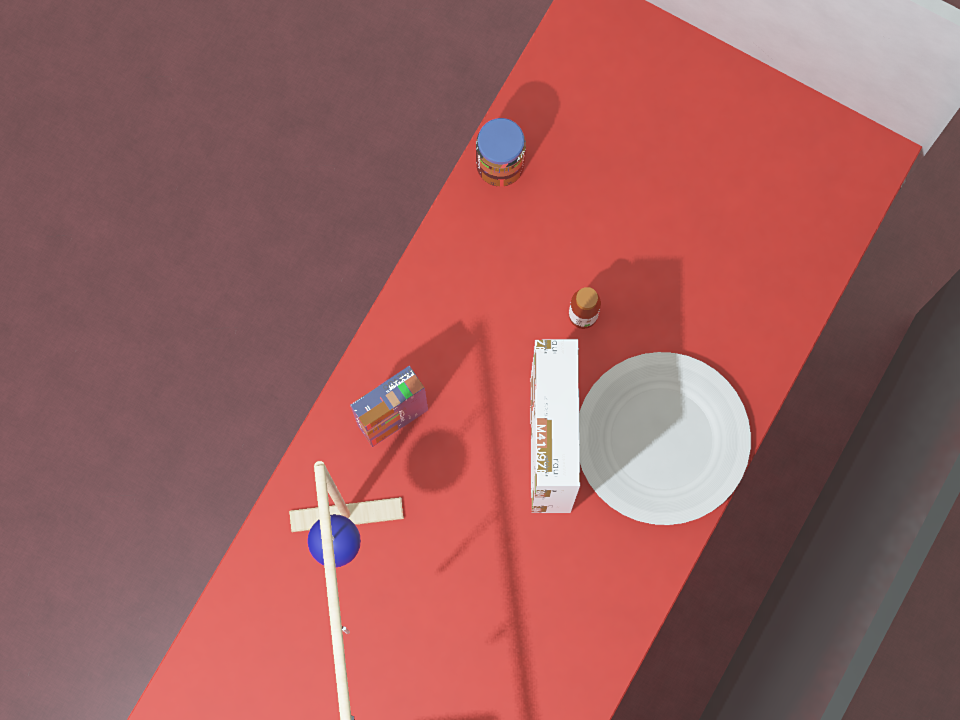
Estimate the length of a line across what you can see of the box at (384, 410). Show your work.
True size ~ 10.3 cm
Edge pixels: (359, 427), (422, 385)
Size in pixels = sqrt((422 - 359)**2 + (427 - 385)**2) = 76 px
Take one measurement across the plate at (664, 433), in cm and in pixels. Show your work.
True size ~ 24.9 cm
Edge pixels: (664, 352), (664, 524)
Size in pixels = 524 - 352 = 172 px
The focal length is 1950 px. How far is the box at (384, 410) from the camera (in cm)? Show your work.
Distance = focal length * true size / size in pixels = 1950 * 10.3 / 76 = 264.3 cm
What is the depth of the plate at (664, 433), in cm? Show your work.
Distance = focal length * true size / size in pixels = 1950 * 24.9 / 172 = 282.3 cm
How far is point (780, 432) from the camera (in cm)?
361.9
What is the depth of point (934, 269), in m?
3.681
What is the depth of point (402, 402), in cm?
264.1
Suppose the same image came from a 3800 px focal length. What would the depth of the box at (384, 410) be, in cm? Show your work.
Distance = focal length * true size / size in pixels = 3800 * 10.3 / 76 = 515.0 cm
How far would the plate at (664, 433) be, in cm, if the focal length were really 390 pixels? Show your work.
Distance = focal length * true size / size in pixels = 390 * 24.9 / 172 = 56.5 cm
